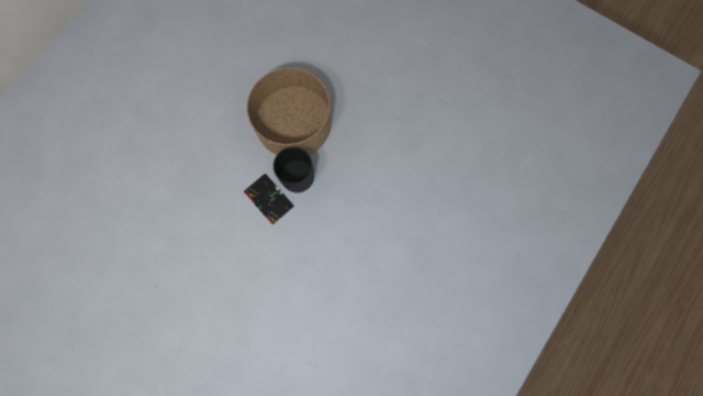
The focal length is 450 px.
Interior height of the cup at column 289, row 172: 0.065 m
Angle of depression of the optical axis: 77 degrees
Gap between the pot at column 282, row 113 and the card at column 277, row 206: 0.041 m
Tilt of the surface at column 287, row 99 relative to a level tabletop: 0 degrees
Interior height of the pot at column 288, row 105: 0.071 m
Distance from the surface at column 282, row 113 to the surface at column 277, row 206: 0.181 m
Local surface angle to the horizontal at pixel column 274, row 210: 0 degrees
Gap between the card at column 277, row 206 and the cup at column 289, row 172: 0.009 m
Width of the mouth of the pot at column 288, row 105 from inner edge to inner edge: 0.143 m
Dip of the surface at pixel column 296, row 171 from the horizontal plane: 0 degrees
